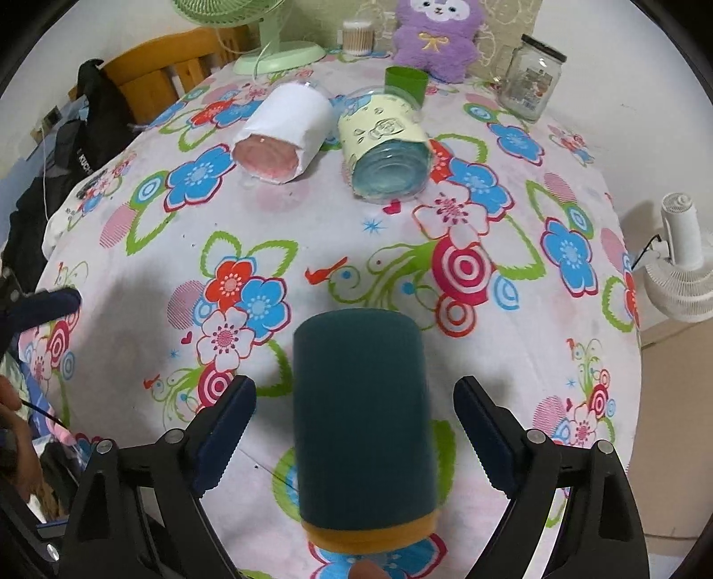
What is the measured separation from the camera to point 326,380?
106 millimetres

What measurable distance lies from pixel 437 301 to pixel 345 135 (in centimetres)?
13.7

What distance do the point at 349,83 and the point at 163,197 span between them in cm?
28.5

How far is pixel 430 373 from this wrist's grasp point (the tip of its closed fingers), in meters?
0.06

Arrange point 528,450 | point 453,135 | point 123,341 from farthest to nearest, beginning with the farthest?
point 453,135
point 123,341
point 528,450

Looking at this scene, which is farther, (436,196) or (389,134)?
(436,196)

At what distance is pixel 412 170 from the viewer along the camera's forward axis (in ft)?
0.58

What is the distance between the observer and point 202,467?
61mm

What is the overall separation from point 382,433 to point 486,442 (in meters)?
0.04

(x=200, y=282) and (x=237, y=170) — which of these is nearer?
(x=200, y=282)

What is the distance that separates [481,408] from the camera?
0.285 feet

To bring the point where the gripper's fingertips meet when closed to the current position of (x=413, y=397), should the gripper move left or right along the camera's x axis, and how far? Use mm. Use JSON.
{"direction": "right", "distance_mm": 23}

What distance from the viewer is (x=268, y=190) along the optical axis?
0.689 ft

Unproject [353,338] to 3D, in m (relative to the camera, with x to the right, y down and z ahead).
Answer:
(0.000, 0.014, 0.112)

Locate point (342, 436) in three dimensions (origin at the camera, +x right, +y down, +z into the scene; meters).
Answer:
(-0.004, 0.049, 0.095)

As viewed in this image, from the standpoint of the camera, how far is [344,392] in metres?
0.10

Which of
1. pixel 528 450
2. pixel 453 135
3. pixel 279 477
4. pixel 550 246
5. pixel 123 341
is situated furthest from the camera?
pixel 453 135

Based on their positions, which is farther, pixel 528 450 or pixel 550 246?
pixel 550 246

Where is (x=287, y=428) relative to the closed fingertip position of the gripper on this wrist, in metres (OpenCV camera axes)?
(-0.041, 0.036, 0.018)

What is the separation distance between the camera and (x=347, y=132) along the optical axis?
6.80 inches

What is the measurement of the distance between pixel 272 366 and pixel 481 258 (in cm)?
16.6

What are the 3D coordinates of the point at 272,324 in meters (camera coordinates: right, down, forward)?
(-0.052, 0.012, 0.169)

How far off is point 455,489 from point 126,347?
25.5 centimetres

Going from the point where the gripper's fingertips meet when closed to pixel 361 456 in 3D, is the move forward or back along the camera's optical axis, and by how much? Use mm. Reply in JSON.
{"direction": "back", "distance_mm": 39}

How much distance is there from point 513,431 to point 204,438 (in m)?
0.10

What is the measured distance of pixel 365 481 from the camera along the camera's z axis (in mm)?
86

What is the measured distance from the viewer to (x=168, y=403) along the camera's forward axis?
0.15 meters
